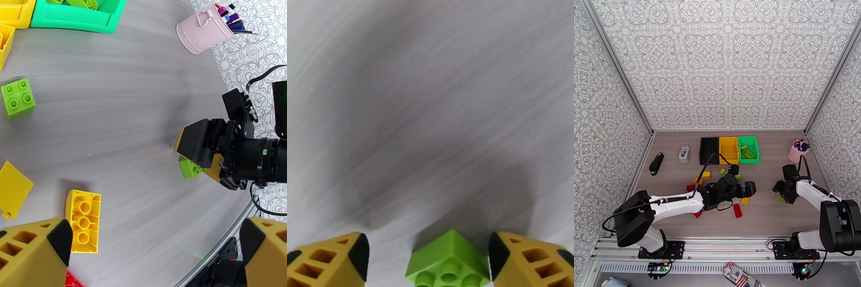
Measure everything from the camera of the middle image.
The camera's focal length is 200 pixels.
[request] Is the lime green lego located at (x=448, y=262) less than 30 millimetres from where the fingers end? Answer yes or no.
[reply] yes
